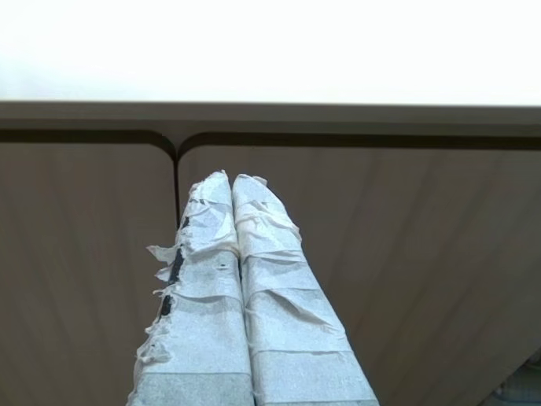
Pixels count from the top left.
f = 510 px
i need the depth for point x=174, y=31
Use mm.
404 millimeters
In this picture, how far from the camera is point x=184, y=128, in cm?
37.5 centimeters
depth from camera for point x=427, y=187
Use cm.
41.9 centimeters
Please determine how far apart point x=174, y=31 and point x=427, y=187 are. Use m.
0.229 meters
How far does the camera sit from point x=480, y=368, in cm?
66.9 centimeters
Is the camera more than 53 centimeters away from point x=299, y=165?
No
